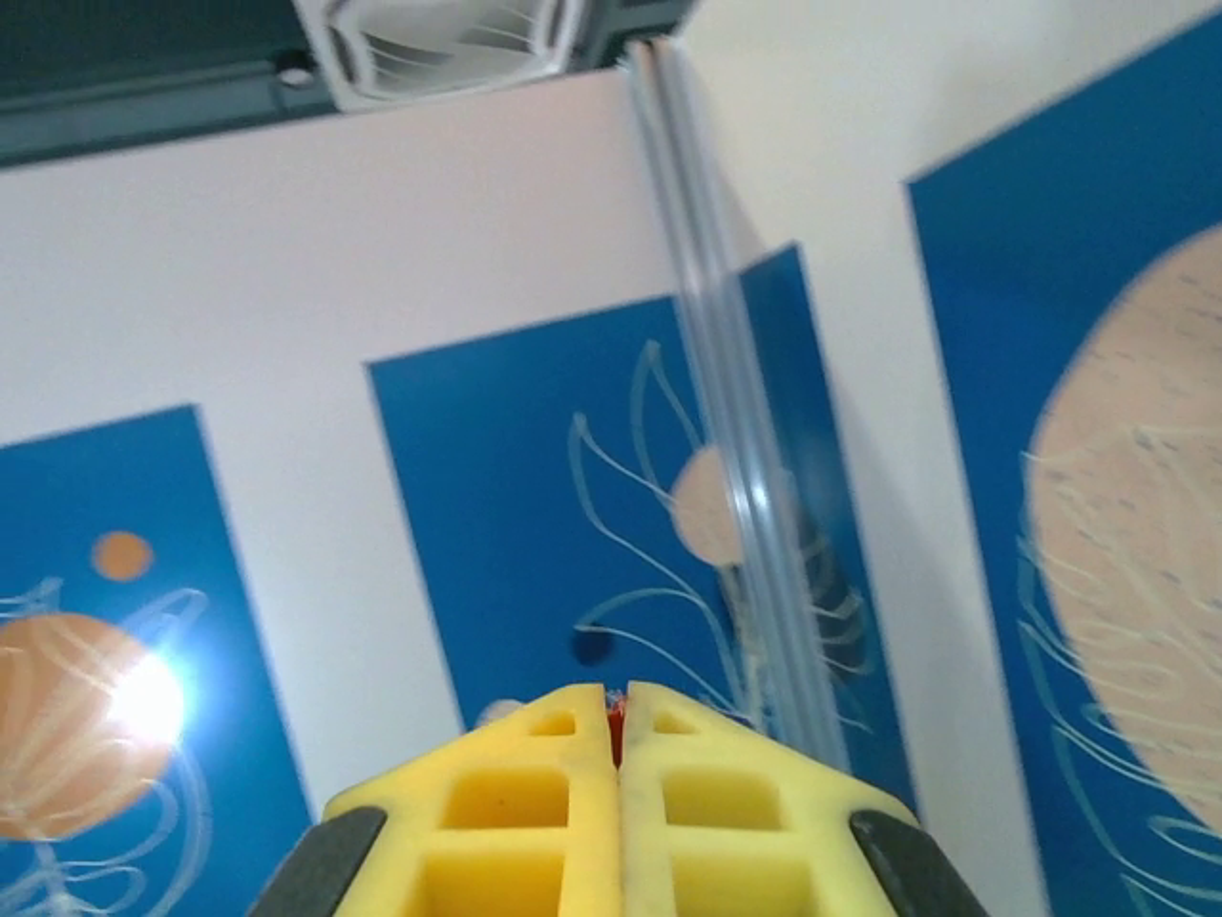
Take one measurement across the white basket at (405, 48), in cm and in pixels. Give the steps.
Physical span: about 90.4 cm
Edge pixels: (337, 50), (571, 50)
Span in pixels = 571 - 337 = 234 px
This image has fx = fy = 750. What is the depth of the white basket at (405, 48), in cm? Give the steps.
Distance from the camera = focal length * physical span / span in pixels = 750 * 90.4 / 234 = 289.7 cm
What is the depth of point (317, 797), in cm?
57.0
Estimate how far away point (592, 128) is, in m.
0.60
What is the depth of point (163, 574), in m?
0.55
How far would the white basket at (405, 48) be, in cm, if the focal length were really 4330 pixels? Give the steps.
Distance from the camera = focal length * physical span / span in pixels = 4330 * 90.4 / 234 = 1672.8 cm
